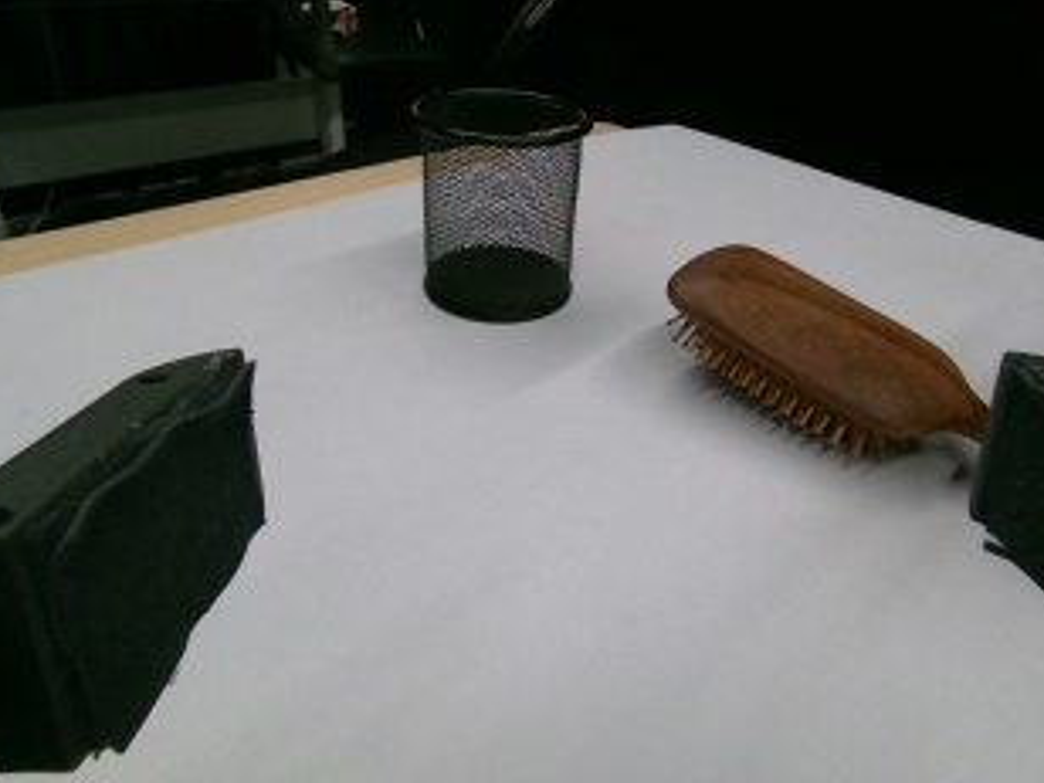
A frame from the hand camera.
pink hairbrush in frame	N
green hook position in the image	Not found
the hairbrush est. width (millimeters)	63
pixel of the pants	Not in view
